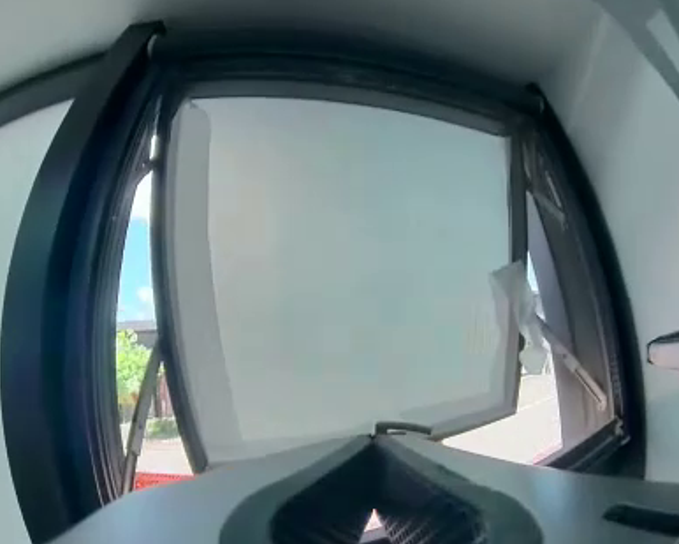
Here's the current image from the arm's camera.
Input: Find the depth of the screen at (343, 272).
Output: around 52.6 cm
Input: I'd like the distance from the camera to the spot at pixel (150, 400).
Output: around 37.6 cm
Input: The spot at pixel (442, 317) and the spot at pixel (159, 342): which one is nearer to the camera?
Output: the spot at pixel (159, 342)
